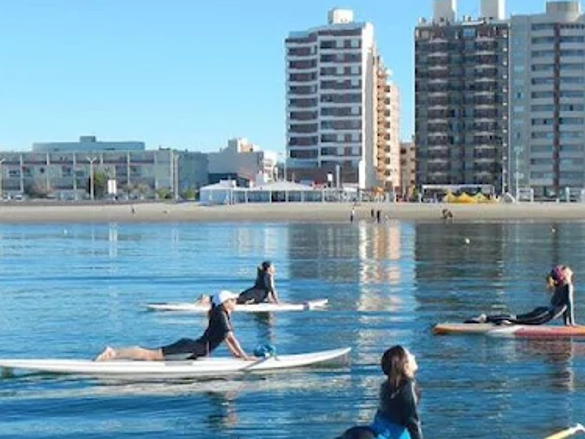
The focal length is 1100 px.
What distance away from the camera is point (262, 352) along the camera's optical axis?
23620mm

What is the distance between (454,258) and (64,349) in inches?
1496

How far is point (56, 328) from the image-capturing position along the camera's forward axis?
109 feet

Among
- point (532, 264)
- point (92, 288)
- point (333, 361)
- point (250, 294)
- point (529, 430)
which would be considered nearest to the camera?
point (529, 430)

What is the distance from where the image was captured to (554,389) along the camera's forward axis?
2205cm

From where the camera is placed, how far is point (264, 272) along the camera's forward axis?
3564 centimetres

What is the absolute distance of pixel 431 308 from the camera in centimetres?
3677

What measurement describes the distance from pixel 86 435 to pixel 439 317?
1742 centimetres

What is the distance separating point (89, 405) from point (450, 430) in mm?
7105

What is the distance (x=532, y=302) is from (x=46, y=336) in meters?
16.9

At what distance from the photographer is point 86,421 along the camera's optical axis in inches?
775

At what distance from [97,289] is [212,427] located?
28.4 metres

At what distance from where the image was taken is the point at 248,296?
120 feet

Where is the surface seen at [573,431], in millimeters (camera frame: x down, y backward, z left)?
(3072, -15652, -4061)

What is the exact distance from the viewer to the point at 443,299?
3988 cm

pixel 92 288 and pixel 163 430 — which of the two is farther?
pixel 92 288

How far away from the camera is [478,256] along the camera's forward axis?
212 feet

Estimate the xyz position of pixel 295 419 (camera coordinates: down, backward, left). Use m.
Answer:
(3.50, -19.25, -0.05)

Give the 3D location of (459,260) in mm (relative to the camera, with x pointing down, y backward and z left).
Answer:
(2308, -62189, -9493)

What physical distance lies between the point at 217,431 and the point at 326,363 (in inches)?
280

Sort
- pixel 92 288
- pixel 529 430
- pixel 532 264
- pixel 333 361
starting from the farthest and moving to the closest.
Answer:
pixel 532 264 > pixel 92 288 > pixel 333 361 > pixel 529 430

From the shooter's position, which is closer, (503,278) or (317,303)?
(317,303)
